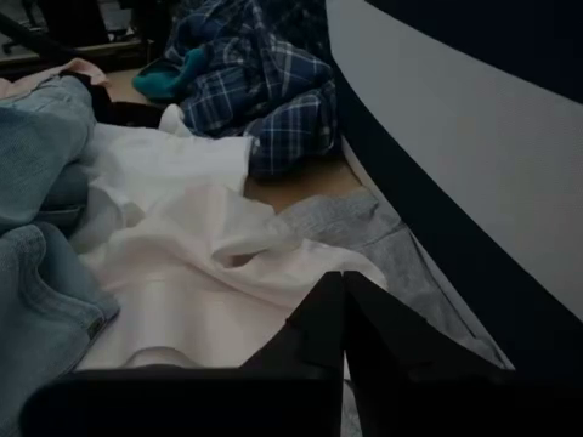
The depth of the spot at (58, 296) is 21.5 centimetres.
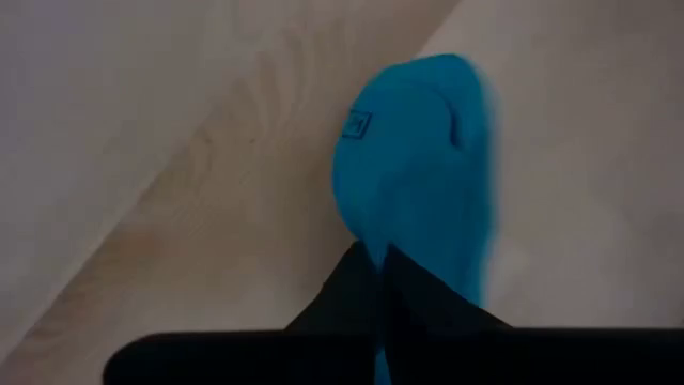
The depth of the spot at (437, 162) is 11.6 centimetres.
